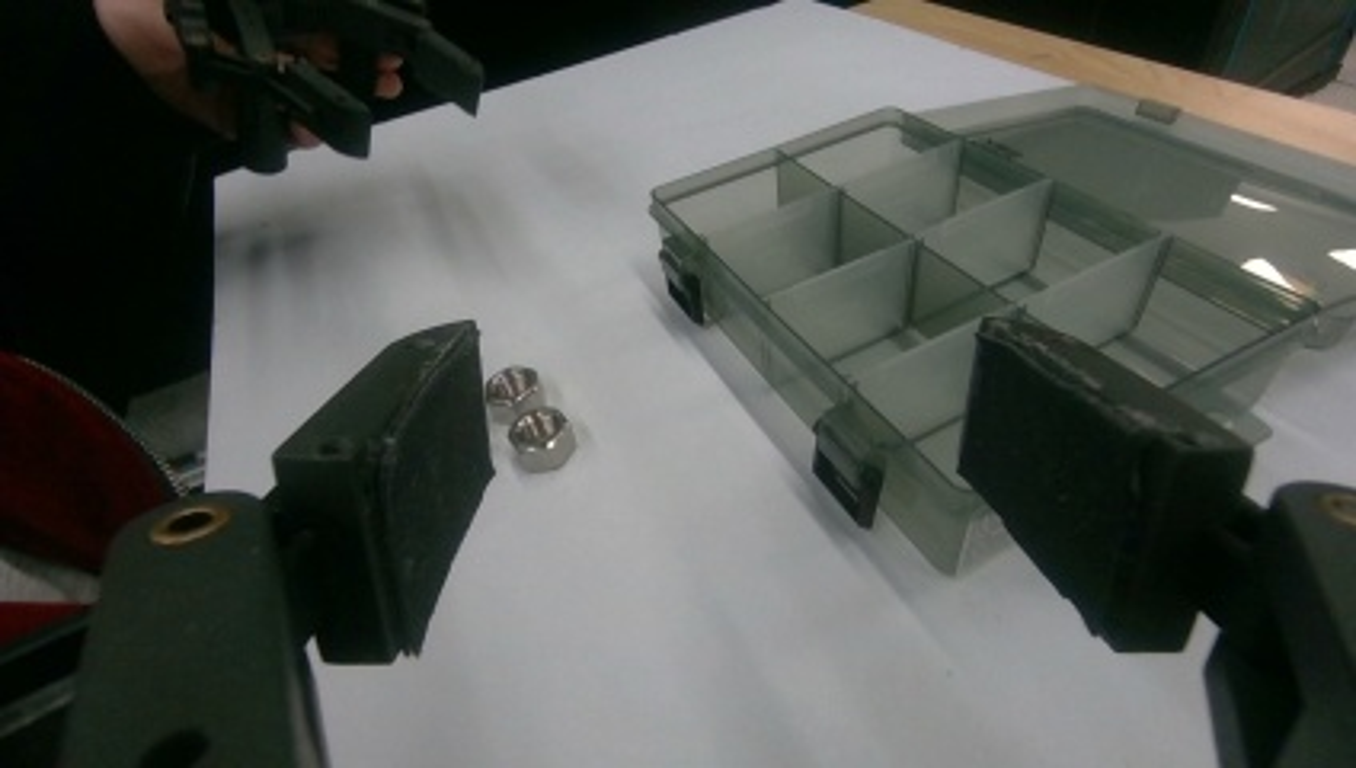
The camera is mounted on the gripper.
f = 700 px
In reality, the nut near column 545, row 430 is 2.1 centimetres wide.
